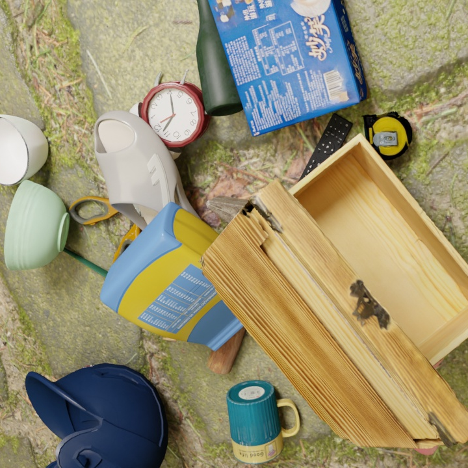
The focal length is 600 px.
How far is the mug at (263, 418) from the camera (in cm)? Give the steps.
Edges: (258, 379), (258, 463)
Real size ≈ 13.6 cm
Size in the image = 463 − 379 = 84 px
Distance from the camera = focal length × real size ÷ size in the image = 600 × 13.6 ÷ 84 = 97.1 cm
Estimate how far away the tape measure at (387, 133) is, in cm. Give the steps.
Edges: (365, 136), (413, 136)
Real size ≈ 6.2 cm
Size in the image = 413 − 365 = 48 px
Distance from the camera = focal length × real size ÷ size in the image = 600 × 6.2 ÷ 48 = 77.5 cm
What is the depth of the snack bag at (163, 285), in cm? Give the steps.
Edges: (125, 249), (243, 328)
Real size ≈ 20.4 cm
Size in the image = √((243 − 125)² + (328 − 249)²) = 142 px
Distance from the camera = focal length × real size ÷ size in the image = 600 × 20.4 ÷ 142 = 86.2 cm
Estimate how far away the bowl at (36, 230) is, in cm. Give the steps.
Edges: (28, 179), (28, 269)
Real size ≈ 14.8 cm
Size in the image = 269 − 179 = 90 px
Distance from the camera = focal length × real size ÷ size in the image = 600 × 14.8 ÷ 90 = 98.7 cm
